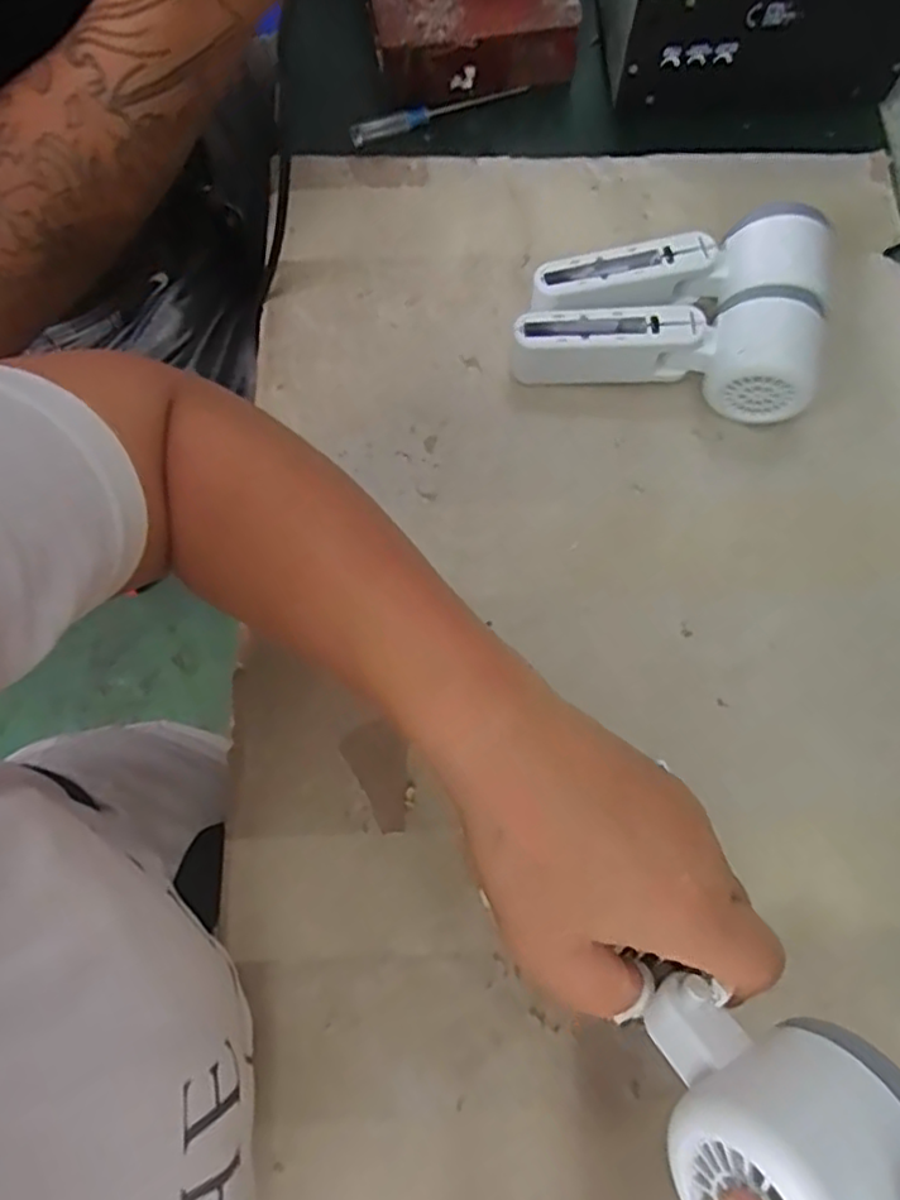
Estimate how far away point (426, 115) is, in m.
0.481
